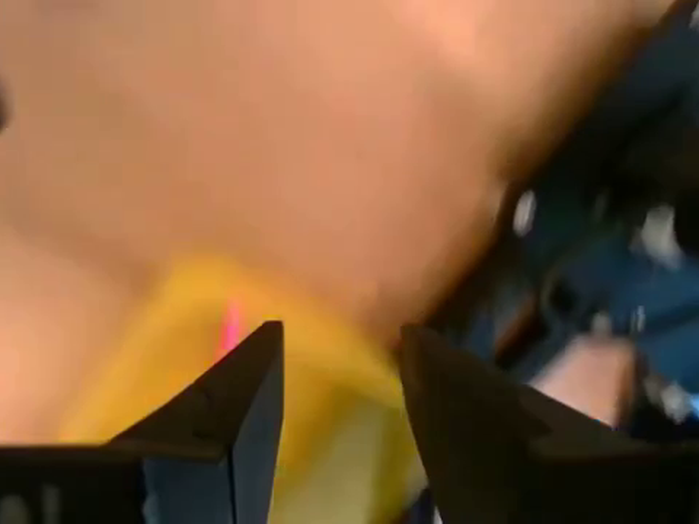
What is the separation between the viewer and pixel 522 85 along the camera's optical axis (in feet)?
0.685

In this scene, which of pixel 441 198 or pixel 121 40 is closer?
pixel 121 40

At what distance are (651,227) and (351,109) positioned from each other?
14.2 cm

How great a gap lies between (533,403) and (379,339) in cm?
17.2

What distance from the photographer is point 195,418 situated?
6.1 cm

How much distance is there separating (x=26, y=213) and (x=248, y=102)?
0.314 ft

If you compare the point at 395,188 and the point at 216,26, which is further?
the point at 395,188

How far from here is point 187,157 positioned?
7.11 inches

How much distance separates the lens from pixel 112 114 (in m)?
0.167

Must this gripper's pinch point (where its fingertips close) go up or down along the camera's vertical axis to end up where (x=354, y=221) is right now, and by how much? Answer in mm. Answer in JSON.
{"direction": "up", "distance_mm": 36}

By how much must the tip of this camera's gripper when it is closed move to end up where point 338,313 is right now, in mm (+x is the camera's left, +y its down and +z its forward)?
(7, 7, 119)

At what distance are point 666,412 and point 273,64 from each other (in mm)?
296

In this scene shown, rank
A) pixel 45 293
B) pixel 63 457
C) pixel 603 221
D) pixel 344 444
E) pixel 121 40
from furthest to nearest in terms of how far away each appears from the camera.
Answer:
pixel 344 444 > pixel 603 221 > pixel 45 293 > pixel 121 40 > pixel 63 457

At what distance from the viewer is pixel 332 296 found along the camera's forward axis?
0.223 metres

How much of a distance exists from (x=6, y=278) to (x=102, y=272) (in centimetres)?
3.7

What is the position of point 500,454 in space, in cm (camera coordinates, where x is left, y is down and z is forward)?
(-2.1, 2.7, 6.8)

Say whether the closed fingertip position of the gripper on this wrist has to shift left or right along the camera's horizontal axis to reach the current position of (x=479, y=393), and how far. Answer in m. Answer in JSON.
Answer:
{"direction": "right", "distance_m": 0.019}

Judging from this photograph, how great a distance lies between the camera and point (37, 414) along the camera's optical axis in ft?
0.672

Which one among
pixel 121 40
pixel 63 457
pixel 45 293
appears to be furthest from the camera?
pixel 45 293

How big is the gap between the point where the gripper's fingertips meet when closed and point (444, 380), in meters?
0.030

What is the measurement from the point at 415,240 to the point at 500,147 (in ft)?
0.182

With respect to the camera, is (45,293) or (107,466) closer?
(107,466)

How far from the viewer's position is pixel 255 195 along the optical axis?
0.194 meters

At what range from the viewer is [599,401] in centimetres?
30.5

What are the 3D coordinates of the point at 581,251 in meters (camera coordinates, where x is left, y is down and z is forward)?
(-0.103, -0.005, 0.221)

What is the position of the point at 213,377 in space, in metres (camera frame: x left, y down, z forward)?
(0.022, 0.018, 0.074)

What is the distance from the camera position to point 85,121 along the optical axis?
16.5 cm
